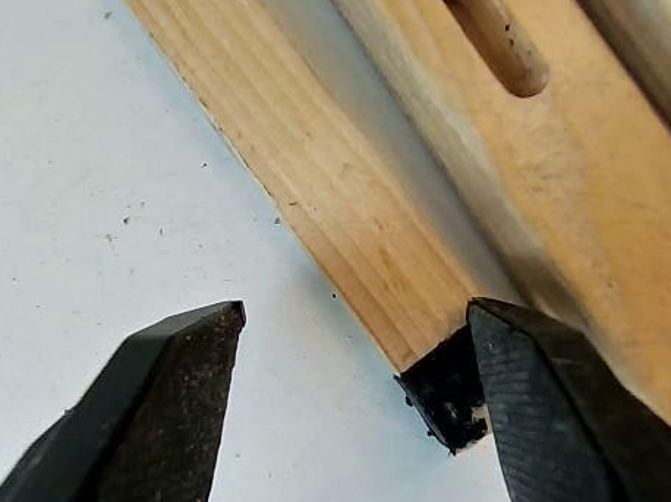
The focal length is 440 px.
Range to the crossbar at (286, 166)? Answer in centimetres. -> 10.9 cm.
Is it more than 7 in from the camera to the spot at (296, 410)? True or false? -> False.
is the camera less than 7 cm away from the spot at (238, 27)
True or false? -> False.
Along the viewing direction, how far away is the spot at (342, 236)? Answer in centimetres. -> 10.6 cm.
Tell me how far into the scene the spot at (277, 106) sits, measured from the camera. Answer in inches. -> 4.4 in.
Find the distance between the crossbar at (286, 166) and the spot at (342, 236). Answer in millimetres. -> 22 mm.
